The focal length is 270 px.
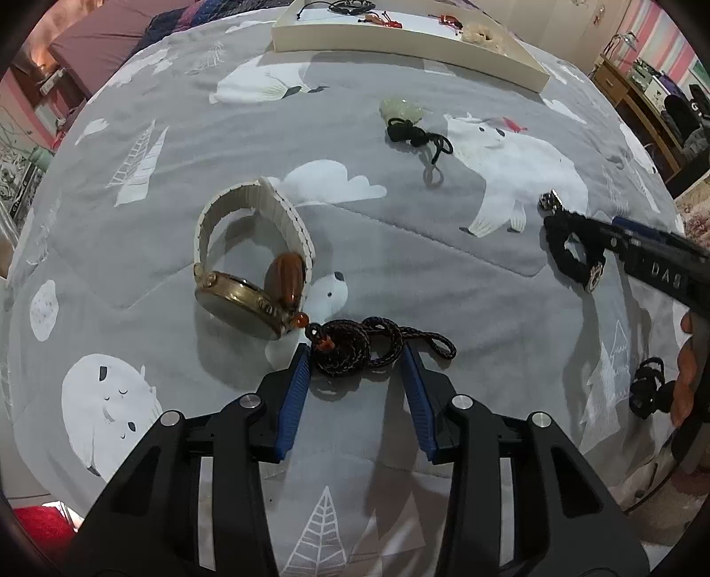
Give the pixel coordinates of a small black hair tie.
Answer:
[648, 391]

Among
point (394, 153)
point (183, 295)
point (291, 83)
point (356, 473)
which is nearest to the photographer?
point (356, 473)

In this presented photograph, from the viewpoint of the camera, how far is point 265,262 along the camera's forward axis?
0.14 metres

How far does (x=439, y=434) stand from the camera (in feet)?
0.21

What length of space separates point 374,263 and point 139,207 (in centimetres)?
16.8

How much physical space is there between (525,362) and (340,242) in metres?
0.12

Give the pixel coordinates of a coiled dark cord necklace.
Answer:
[355, 344]

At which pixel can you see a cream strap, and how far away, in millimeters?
[294,227], 125 millimeters

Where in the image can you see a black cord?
(408, 124)

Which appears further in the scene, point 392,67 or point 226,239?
point 392,67

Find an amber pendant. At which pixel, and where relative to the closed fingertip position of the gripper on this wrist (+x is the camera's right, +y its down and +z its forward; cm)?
(286,278), offset (-2.9, -3.7, -1.6)

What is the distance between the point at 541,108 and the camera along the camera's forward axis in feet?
0.69

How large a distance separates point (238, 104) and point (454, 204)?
0.19 m

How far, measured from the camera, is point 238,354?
4.78 inches

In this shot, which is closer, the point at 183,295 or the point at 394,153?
the point at 183,295

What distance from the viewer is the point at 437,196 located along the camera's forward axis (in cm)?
15.5

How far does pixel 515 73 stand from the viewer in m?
0.21

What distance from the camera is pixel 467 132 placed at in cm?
17.7

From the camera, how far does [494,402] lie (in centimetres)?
11.9

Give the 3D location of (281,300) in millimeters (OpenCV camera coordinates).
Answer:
(-30, 7, 108)

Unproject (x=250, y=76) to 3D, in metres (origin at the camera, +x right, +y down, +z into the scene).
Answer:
(-0.100, -0.198, 0.192)

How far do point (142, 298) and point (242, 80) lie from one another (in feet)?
0.69
